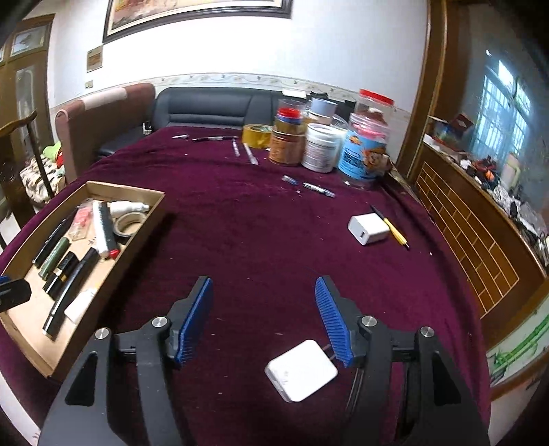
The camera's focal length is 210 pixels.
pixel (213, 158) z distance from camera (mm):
481
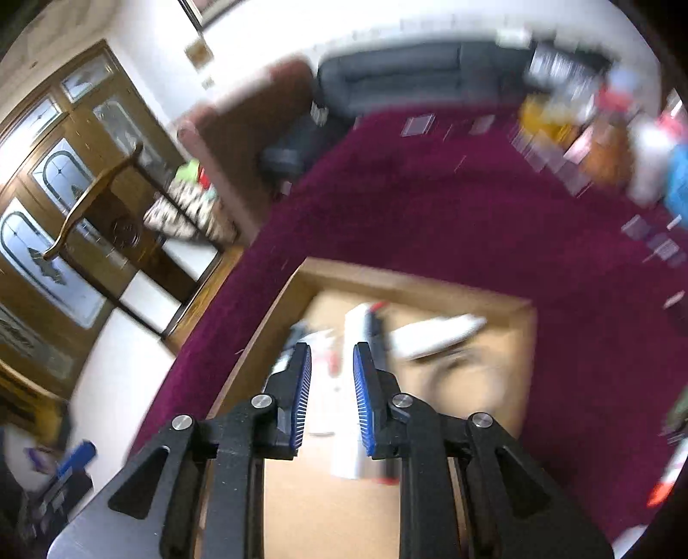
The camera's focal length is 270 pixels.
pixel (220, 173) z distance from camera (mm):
1077
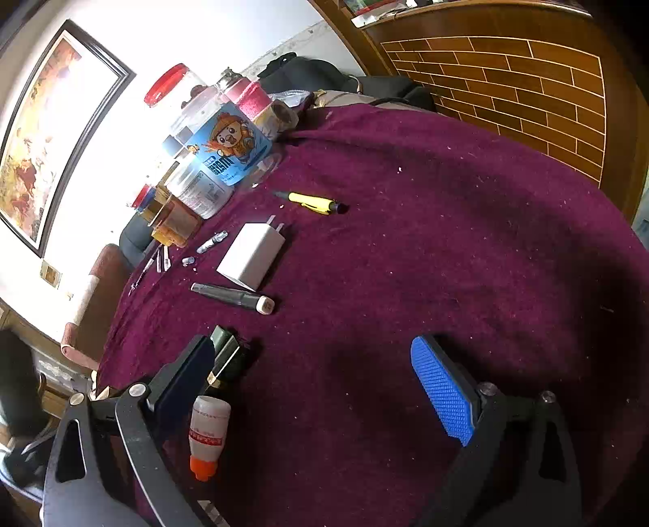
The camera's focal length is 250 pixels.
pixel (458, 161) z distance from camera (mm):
124
